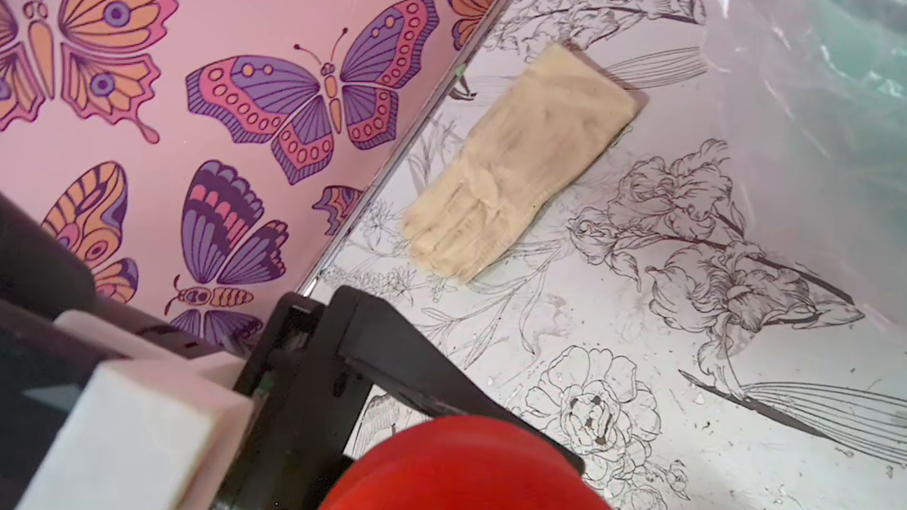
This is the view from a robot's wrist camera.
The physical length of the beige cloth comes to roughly 24.1 cm.
